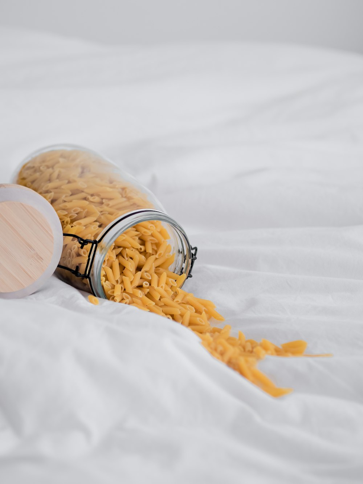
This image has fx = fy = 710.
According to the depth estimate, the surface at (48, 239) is 73.4 cm from the camera.
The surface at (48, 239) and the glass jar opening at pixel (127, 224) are 8.2 cm apart.
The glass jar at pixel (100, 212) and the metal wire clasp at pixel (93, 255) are 5.3 cm apart.
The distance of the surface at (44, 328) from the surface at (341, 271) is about 37.4 cm.
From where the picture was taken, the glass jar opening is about 74.3 cm away.
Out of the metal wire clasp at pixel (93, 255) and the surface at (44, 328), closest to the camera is the surface at (44, 328).
